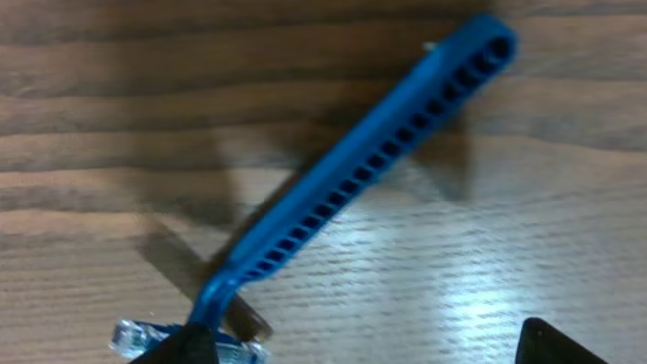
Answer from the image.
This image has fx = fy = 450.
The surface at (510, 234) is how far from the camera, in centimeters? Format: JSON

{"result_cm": 11.6}

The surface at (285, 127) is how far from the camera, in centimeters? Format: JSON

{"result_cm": 10.9}

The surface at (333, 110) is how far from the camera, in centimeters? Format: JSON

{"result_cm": 10.7}

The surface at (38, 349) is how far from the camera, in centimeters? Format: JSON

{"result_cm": 14.3}

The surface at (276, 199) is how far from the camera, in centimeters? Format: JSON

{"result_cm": 11.7}

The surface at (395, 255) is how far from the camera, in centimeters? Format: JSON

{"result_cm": 12.1}

